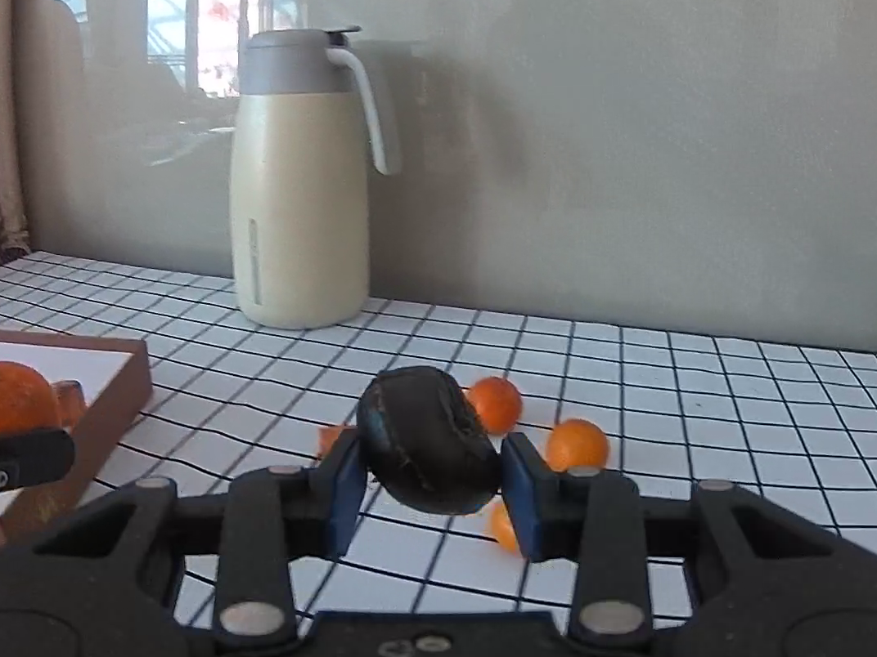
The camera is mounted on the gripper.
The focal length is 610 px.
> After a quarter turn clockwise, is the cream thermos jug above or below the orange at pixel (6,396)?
below
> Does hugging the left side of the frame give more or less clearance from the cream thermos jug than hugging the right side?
less
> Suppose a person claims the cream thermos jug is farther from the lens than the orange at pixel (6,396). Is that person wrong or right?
right
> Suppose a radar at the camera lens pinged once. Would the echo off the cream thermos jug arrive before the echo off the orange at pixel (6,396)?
no
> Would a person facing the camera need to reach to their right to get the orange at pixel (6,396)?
yes
